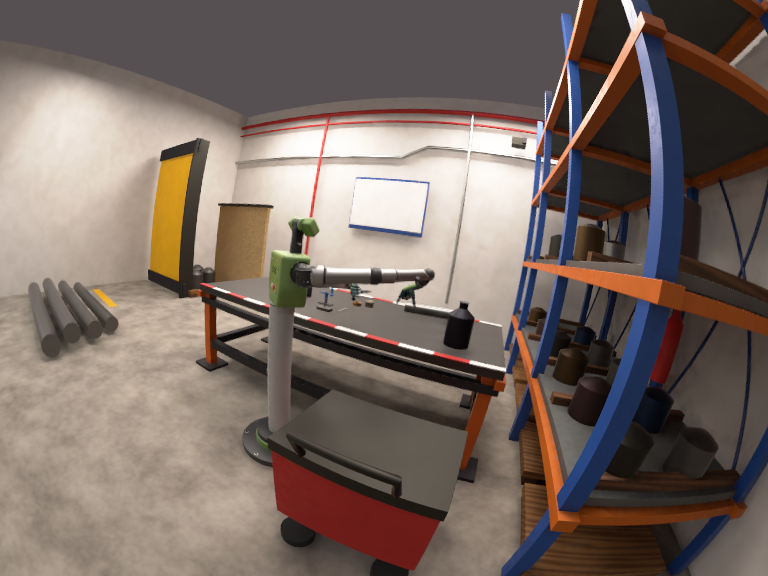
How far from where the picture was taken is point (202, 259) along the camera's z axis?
22.197ft

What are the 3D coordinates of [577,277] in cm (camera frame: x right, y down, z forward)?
(109.7, -6.0, 141.5)

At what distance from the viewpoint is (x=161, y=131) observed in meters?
4.614

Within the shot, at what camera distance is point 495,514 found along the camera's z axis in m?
1.336

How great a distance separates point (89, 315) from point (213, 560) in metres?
3.222

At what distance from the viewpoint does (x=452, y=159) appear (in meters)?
5.106

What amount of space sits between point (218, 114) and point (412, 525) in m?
8.659

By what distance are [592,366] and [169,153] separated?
7.614 meters

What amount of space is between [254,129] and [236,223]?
339.7cm

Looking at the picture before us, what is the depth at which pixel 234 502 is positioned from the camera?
1173 mm

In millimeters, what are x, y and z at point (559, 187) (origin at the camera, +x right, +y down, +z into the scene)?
(2177, -1247, 3044)

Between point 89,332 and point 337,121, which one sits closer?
point 89,332

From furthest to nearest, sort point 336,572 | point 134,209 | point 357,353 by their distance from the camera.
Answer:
point 134,209 → point 357,353 → point 336,572

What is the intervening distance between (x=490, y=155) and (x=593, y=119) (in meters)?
3.855

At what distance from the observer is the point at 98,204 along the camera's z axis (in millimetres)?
3729

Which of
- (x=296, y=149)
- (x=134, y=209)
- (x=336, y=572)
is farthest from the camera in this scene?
(x=296, y=149)

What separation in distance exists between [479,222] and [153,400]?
5.354 m

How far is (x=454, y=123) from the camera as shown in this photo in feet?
15.991

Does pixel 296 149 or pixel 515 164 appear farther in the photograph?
pixel 296 149

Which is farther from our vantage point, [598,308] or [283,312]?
[598,308]

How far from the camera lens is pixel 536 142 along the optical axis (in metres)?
4.099

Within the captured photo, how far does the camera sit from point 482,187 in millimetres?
4972

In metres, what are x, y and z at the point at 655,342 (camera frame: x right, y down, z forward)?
(0.831, 0.167, 0.614)
